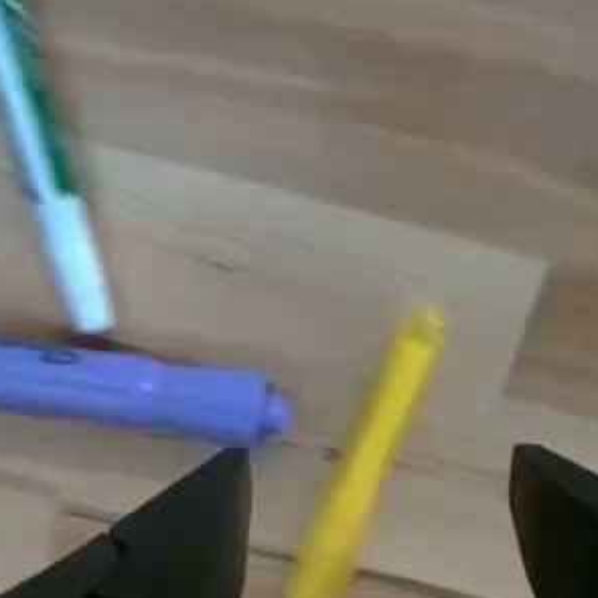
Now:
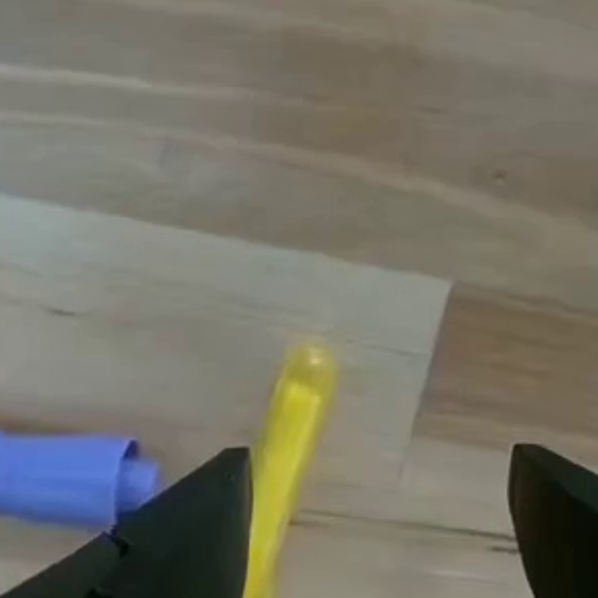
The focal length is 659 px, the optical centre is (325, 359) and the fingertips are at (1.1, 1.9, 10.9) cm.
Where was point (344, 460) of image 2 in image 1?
[444, 410]
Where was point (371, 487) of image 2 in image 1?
[466, 436]
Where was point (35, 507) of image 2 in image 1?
[188, 426]
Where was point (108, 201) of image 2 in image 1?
[261, 174]
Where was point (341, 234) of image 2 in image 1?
[454, 213]
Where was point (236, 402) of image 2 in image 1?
[357, 351]
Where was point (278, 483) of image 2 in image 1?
[386, 426]
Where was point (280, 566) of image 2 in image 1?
[380, 503]
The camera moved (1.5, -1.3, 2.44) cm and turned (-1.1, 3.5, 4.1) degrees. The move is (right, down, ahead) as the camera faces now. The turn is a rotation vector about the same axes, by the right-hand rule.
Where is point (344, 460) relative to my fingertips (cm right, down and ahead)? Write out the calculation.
In image 1: (444, 410)
Lens distortion: small
Without the rotation = (444, 410) rotated by (1.1, -3.5, -4.1) degrees = (406, 390)
Parallax in y = 390 - 460 = -70 px
Pixels from centre = 390 - 359 = 31 px
Depth = (focal length * move down - pixels from centre * move ahead) / parallax = (659 * (-1.3) - 31 * 2.44) / (-70) = (-856.7 - 75.64) / (-70) = -932.34 / (-70) = 13.3 cm
Right of the camera = (x - centre x) * depth / focal length = (344 - 325) * 13.3 / 659 = 0.4 cm
Down from the camera = (y - centre y) * depth / focal length = (460 - 359) * 13.3 / 659 = 2.0 cm
From the fingertips = (right, down, depth) - fingertips = (0.4, 2.0, 13.3) - (1.1, 1.9, 10.9) = (-0.7, 0.1, 2.4) cm
Between the fingers? no
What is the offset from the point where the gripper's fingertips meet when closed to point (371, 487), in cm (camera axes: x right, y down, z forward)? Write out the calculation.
In image 1: (466, 436)
Lens distortion: small
Without the rotation = (466, 436) rotated by (1.1, -3.5, -4.1) degrees = (429, 414)
Parallax in y = 414 - 487 = -73 px
Pixels from centre = 414 - 359 = 55 px
Depth = (focal length * move down - pixels from centre * move ahead) / parallax = (659 * (-1.3) - 55 * 2.44) / (-73) = (-856.7 - 134.2) / (-73) = -990.9 / (-73) = 13.6 cm
Right of the camera = (x - centre x) * depth / focal length = (371 - 325) * 13.6 / 659 = 0.9 cm
Down from the camera = (y - centre y) * depth / focal length = (487 - 359) * 13.6 / 659 = 2.6 cm
From the fingertips = (right, down, depth) - fingertips = (0.9, 2.6, 13.6) - (1.1, 1.9, 10.9) = (-0.2, 0.7, 2.7) cm
Between the fingers? no
